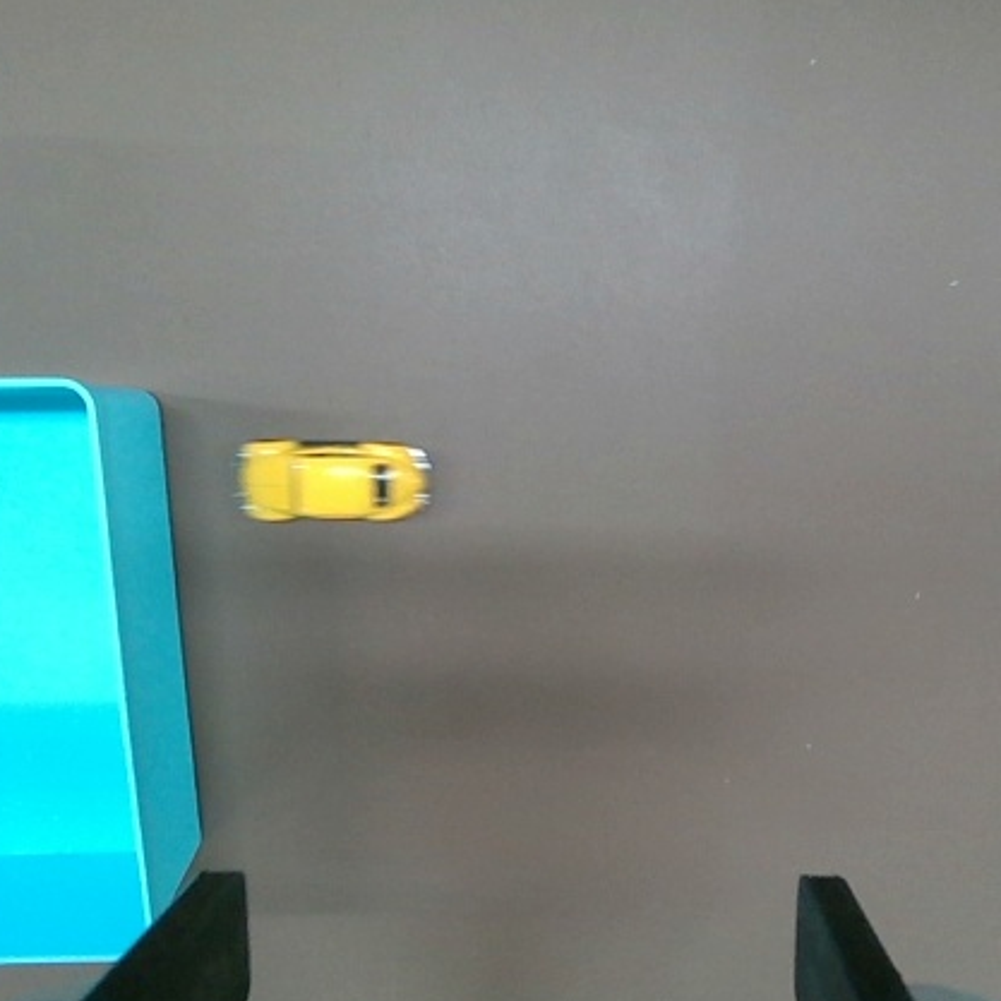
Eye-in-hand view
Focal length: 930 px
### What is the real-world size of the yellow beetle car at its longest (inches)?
4.4 inches.

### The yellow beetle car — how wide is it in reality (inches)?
1.7 inches.

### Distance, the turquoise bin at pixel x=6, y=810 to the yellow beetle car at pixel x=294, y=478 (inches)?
12.0 inches.

